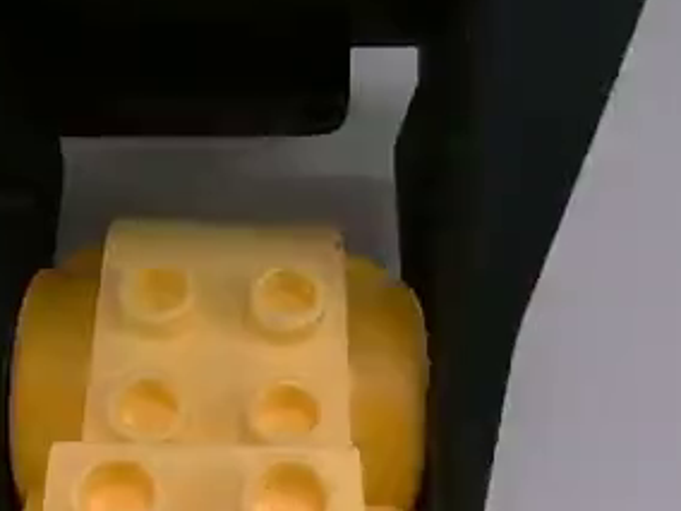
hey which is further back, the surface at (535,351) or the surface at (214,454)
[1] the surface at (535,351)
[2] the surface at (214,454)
1
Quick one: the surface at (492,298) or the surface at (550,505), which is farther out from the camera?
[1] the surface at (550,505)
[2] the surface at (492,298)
1
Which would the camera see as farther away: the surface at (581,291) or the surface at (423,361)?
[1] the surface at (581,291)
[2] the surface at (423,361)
1
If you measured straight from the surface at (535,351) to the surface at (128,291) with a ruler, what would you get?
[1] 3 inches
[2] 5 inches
1
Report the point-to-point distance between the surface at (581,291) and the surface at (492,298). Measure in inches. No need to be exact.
3 inches
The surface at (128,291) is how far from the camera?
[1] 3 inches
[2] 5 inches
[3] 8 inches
2
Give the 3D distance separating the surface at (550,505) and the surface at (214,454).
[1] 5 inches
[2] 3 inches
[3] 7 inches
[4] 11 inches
2
